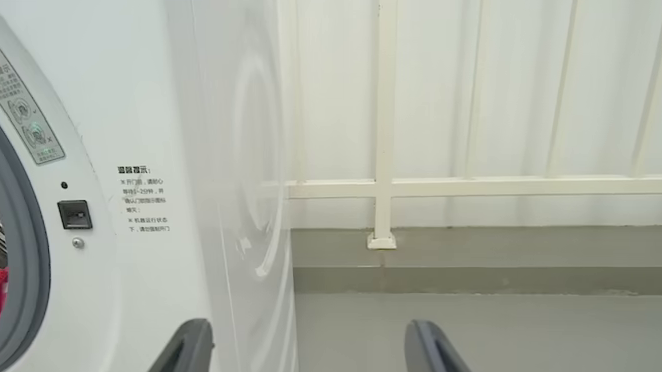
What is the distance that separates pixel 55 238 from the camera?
340mm

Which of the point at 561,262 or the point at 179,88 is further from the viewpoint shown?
the point at 561,262

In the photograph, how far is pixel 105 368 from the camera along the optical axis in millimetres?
353

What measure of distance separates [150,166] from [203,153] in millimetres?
41

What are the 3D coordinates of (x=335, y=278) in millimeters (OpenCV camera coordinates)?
(9, 210, 1102)

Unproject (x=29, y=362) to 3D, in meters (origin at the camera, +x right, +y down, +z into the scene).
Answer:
(-0.254, 0.147, 0.375)

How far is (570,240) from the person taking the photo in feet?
3.876

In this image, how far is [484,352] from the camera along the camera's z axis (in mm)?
890

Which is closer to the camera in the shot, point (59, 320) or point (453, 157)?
point (59, 320)

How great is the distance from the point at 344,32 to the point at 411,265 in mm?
518

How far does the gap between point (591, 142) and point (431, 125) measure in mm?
362

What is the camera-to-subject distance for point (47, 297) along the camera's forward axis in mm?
356

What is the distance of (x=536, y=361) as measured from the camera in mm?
863

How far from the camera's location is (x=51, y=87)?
30.5 centimetres

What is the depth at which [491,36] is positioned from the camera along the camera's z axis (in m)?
1.101

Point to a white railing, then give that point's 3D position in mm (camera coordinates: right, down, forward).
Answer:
(552, 185), at (487, 1, 1131)

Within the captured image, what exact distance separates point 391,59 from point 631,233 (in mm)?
722

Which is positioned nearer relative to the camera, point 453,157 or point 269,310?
point 269,310
